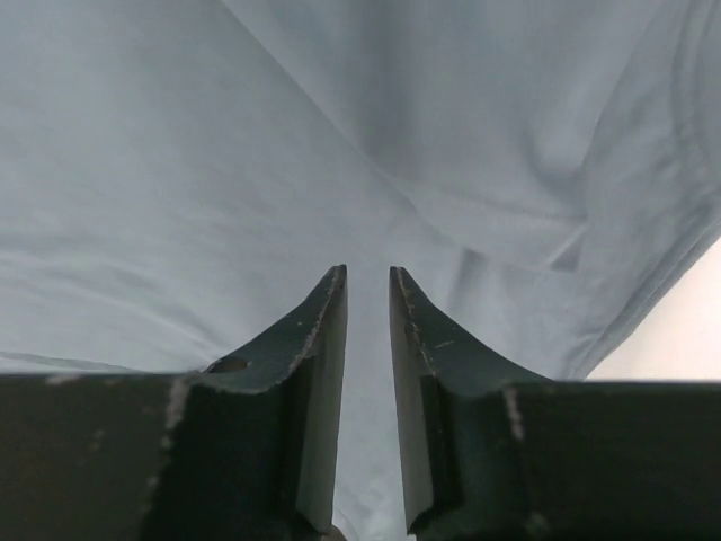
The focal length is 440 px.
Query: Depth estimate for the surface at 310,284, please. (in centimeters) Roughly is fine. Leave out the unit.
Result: 25
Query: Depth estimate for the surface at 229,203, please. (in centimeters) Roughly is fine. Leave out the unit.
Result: 23
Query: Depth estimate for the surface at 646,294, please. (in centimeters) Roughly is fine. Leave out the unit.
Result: 22
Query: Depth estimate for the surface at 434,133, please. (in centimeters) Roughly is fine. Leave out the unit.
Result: 20
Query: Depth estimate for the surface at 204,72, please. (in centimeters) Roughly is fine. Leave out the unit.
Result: 20
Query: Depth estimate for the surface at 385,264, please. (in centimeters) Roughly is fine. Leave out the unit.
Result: 24
